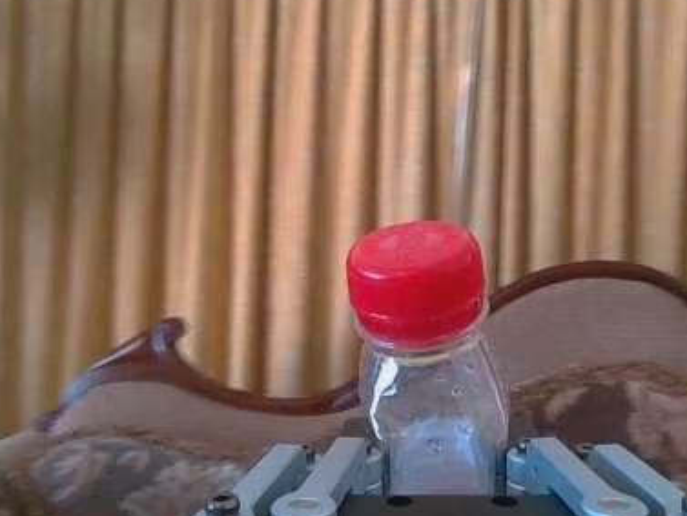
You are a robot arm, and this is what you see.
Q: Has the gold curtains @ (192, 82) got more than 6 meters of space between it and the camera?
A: No.
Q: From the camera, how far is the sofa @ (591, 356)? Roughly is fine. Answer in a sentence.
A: It's 1.6 meters away.
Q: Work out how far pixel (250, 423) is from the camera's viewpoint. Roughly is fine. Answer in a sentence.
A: I'd say 1.7 meters.
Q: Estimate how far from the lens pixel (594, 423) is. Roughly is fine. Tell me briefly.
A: About 1.4 meters from the camera.
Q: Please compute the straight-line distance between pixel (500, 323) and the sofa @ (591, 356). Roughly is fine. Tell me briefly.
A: Straight line: 0.2 meters.
